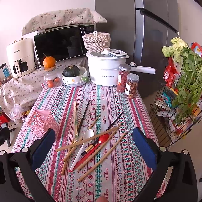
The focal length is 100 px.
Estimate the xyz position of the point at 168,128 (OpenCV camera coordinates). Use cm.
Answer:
(38.6, 14.9, 42.6)

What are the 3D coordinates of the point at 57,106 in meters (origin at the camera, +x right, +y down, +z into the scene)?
(-0.214, 0.028, 0.438)

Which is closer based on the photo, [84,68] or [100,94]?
[100,94]

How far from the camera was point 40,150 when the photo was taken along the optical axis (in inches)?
2.68

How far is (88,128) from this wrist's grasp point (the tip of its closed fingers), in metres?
0.240

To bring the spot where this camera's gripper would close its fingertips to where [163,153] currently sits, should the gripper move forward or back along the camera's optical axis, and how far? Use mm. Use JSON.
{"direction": "back", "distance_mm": 67}

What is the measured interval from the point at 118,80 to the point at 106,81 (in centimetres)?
7.0

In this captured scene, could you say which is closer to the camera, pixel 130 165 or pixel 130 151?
pixel 130 165

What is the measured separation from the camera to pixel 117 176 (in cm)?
21.6

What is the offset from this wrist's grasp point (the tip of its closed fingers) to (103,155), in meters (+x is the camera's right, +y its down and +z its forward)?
(0.021, 0.136, 0.147)

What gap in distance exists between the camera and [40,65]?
1.797ft

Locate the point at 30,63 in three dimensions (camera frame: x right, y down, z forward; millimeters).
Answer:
(-534, -298, 551)

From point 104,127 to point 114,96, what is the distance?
190mm

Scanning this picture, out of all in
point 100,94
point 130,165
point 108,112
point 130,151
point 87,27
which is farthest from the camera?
point 87,27

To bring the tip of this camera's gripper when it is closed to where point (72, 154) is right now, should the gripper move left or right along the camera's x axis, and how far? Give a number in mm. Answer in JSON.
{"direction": "left", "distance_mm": 84}

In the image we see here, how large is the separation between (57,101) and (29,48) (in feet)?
1.672

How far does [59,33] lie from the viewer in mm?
489

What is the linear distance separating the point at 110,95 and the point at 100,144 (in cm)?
26.8

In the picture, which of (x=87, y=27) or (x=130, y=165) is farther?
(x=87, y=27)

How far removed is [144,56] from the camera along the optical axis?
0.579 m

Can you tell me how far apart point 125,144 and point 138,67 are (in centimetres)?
45.4

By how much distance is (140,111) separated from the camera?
16.30 inches

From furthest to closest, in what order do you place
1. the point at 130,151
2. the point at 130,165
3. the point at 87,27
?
1. the point at 87,27
2. the point at 130,151
3. the point at 130,165

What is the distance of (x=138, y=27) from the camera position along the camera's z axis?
0.455 meters

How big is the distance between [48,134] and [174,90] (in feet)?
1.632

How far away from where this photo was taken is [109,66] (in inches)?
17.92

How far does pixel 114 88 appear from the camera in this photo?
546 millimetres
